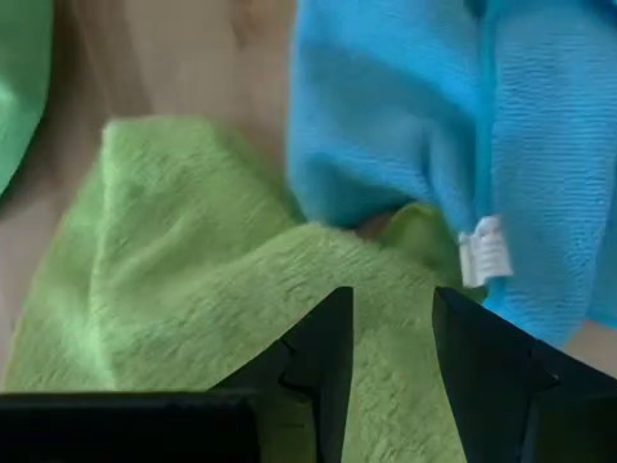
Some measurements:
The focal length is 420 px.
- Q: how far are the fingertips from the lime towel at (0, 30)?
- Close to 20.2 centimetres.
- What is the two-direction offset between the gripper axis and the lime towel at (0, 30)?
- In the gripper's frame, pointing the fingers straight at the lime towel at (0, 30) calls for a shift of 16.2 centimetres to the left and 7.7 centimetres up.
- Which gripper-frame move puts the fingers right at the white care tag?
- The fingertips need to go 3.3 centimetres to the right, 0.3 centimetres up and 3.4 centimetres forward.
